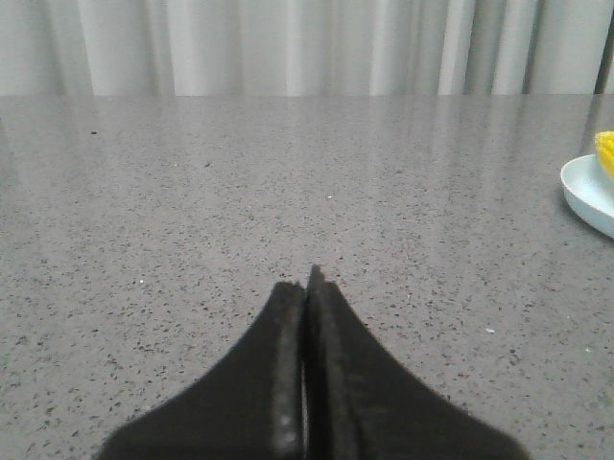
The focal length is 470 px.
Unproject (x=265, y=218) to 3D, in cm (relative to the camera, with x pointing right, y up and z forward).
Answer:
(-3.2, -0.7, 34.8)

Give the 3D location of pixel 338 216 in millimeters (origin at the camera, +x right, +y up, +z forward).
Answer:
(23, -6, 351)

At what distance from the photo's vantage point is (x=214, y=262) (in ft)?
0.96

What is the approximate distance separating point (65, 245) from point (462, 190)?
11.89 inches

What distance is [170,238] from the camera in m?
0.32

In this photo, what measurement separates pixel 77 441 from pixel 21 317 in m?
0.10

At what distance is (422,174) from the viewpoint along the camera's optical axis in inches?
16.81

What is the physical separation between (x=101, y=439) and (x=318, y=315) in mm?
129

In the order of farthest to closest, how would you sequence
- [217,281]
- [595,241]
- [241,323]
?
[595,241] > [217,281] > [241,323]

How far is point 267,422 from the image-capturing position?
0.06 metres

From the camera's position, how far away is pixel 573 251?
303mm

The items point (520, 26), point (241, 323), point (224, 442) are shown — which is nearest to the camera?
point (224, 442)

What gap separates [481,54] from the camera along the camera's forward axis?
2.425ft

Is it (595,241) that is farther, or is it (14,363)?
(595,241)

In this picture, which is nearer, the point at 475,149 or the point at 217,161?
the point at 217,161

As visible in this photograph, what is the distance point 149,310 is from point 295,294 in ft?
0.54

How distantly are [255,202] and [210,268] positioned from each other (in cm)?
9.8

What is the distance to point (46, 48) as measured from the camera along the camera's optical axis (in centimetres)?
73.7

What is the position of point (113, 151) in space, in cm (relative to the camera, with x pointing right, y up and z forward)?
(-19.9, 5.8, 48.6)

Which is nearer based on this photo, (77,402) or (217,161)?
(77,402)

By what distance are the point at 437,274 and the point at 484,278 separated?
2.7 cm

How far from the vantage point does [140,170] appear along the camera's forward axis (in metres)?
0.44

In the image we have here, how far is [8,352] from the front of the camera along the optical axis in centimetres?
22.1
